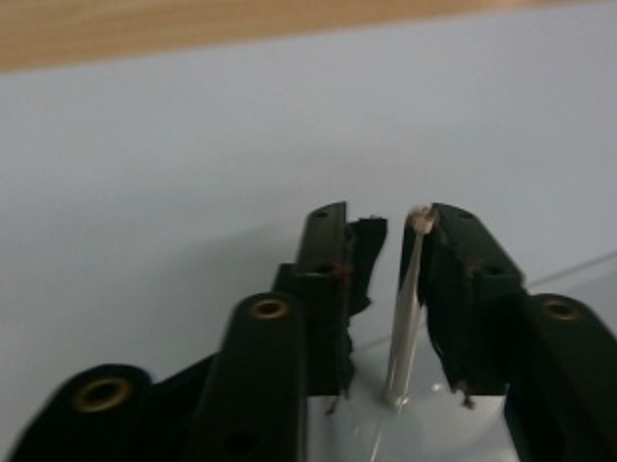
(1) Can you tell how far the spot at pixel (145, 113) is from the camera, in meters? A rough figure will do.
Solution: 0.18
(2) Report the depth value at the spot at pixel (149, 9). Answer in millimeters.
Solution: 228
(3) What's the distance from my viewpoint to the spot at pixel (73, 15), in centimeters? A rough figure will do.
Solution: 22
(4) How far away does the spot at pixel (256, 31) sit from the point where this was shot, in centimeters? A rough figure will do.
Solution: 23
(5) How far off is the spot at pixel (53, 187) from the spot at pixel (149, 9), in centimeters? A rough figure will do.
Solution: 12
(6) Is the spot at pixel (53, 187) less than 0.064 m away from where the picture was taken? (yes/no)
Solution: no
